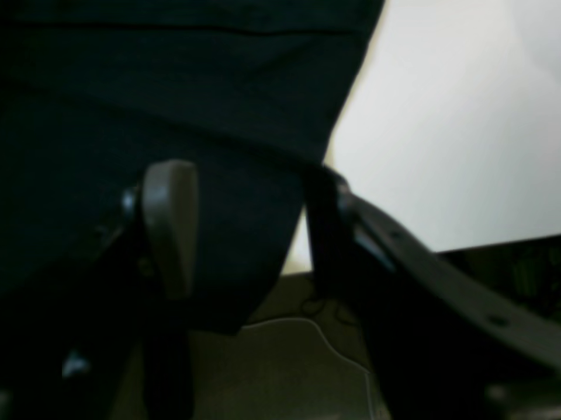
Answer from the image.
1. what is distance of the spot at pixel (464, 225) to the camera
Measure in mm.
192
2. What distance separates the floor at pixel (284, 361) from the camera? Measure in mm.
900
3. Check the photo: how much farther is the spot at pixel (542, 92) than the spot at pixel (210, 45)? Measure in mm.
34
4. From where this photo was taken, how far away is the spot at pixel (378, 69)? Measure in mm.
188
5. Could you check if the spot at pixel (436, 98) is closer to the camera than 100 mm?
No
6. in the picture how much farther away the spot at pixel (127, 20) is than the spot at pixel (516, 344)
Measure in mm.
112
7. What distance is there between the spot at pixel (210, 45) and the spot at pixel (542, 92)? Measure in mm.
198
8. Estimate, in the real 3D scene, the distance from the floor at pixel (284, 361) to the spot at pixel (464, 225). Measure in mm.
827
